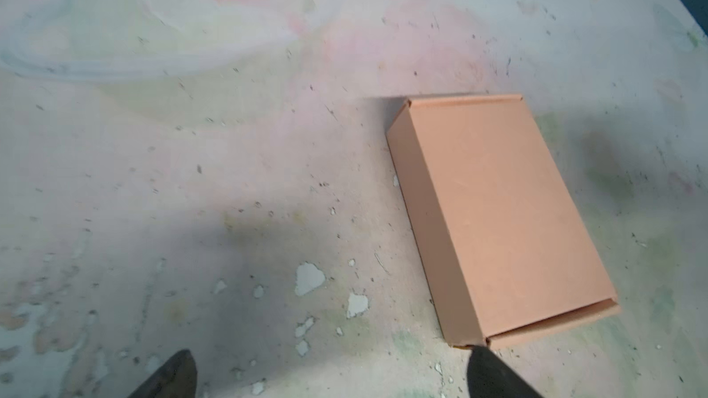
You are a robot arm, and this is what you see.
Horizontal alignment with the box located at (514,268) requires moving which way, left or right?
right
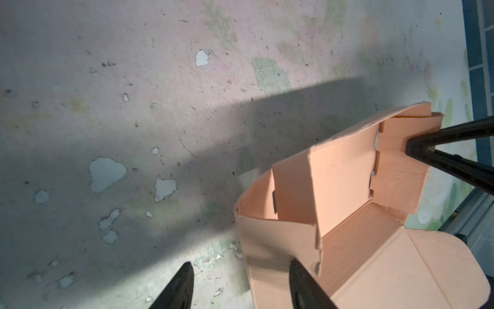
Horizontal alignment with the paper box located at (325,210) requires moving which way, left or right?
right
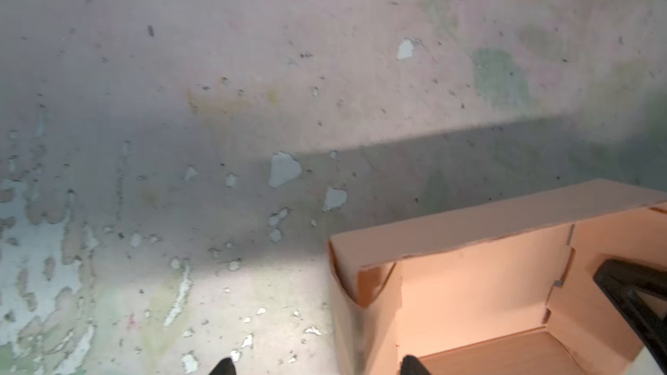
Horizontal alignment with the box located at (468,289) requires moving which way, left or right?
right
